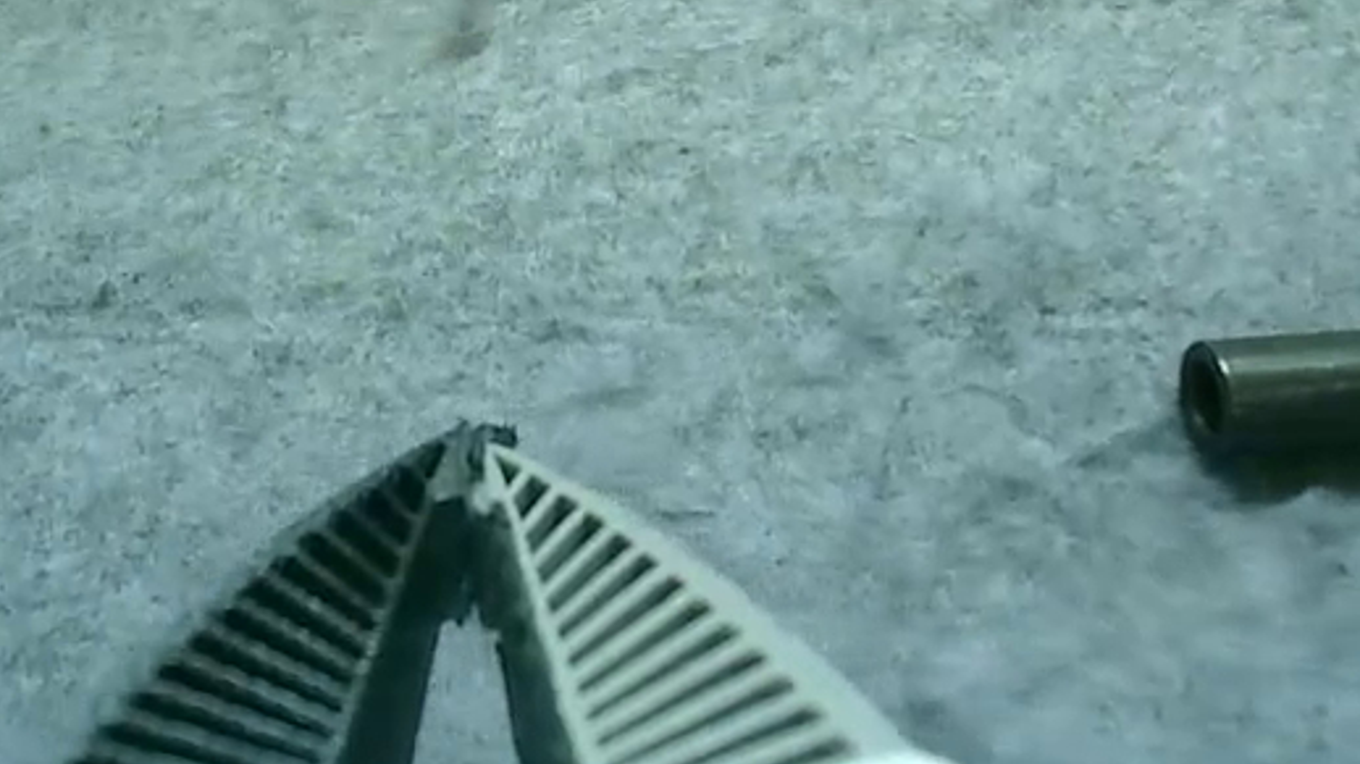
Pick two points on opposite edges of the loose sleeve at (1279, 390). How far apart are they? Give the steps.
Physical size ≈ 2.1 cm
Edge pixels: (1276, 334), (1285, 465)
Apparent size = √((1285 − 1276)² + (465 − 334)²) = 131 px
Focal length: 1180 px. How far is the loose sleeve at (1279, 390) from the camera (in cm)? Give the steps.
Depth = focal length × physical size / apparent size = 1180 × 2.1 / 131 = 18.9 cm
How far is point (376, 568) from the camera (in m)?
0.109
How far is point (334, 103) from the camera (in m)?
0.266
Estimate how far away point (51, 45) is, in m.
0.294
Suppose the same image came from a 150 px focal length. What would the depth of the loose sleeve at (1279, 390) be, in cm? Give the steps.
Depth = focal length × physical size / apparent size = 150 × 2.1 / 131 = 2.4 cm
